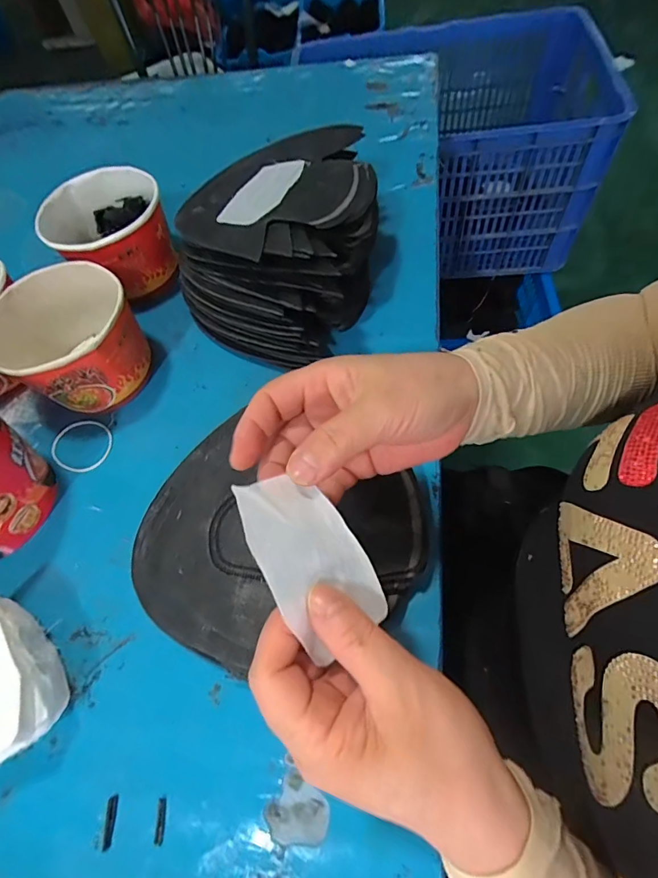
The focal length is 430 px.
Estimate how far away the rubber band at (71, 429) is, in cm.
38.8
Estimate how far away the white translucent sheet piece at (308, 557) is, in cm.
20.4
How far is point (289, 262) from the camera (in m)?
0.355
